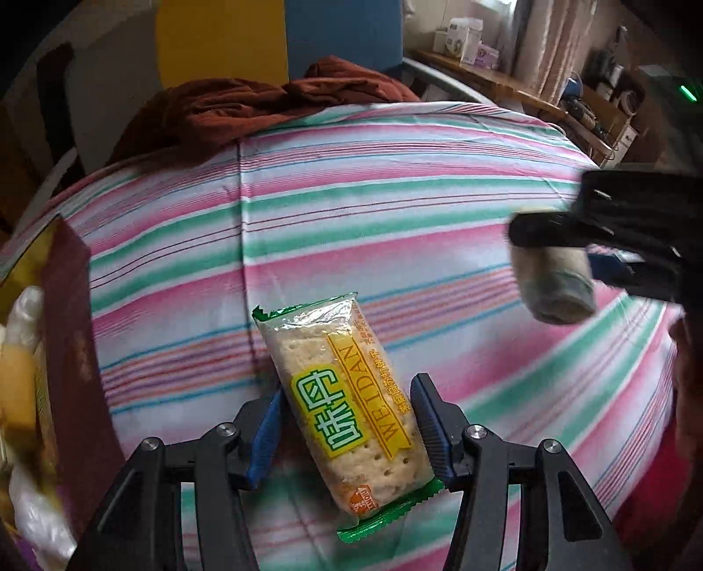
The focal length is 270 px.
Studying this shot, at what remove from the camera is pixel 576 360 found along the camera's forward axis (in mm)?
144

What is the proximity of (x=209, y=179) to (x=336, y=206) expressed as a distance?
127 millimetres

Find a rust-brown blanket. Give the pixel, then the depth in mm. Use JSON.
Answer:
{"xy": [246, 106], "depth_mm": 220}

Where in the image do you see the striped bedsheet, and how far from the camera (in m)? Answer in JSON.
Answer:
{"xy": [352, 198], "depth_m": 0.200}

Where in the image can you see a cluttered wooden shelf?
(505, 84)

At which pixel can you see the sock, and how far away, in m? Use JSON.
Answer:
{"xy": [556, 281], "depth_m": 0.109}

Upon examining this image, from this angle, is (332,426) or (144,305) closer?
(332,426)

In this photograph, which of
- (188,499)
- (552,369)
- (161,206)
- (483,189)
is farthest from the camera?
(483,189)

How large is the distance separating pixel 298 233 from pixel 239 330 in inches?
3.08

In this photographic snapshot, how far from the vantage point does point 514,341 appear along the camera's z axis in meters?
0.15

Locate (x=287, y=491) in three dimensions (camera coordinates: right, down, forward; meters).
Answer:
(-0.029, 0.086, 0.102)

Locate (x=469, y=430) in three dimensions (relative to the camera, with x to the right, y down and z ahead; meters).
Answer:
(0.039, 0.040, 0.076)

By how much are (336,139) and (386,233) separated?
0.478 ft

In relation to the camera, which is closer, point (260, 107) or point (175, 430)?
point (175, 430)

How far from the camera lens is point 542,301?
0.12 metres

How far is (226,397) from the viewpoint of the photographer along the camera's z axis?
4.79 inches

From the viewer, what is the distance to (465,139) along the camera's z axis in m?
0.28

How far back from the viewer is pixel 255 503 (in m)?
0.10

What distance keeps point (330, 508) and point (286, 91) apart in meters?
0.39

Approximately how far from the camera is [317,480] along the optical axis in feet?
0.35

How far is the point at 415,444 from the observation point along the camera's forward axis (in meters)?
0.10

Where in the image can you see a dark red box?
(75, 352)
